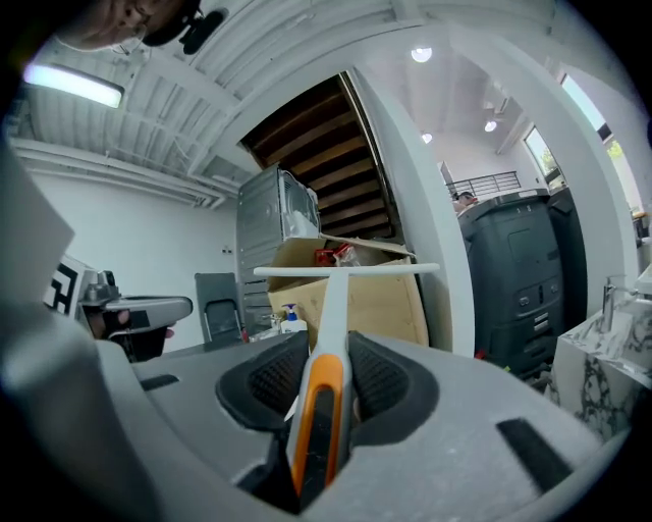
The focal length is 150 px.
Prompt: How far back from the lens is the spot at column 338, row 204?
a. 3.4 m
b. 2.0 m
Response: b

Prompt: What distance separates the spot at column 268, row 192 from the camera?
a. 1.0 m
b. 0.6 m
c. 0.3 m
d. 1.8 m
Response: a

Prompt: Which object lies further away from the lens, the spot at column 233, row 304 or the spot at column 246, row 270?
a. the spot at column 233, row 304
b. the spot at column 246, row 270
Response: a

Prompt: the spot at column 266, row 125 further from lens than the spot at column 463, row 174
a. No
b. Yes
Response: a

